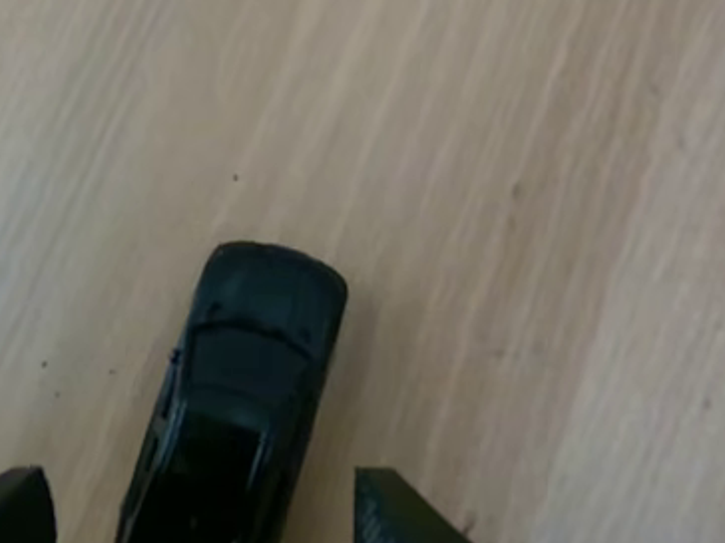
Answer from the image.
In this picture, how far from the camera is the spot at pixel (678, 215)? [millimeters] Just the number. -> 163
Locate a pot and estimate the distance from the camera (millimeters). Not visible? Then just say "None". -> None
How far away does the small black toy car sit from the point where this was shot? [millimeters] Just the number. Not visible? Then just say "None". -> 128
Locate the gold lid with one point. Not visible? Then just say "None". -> None
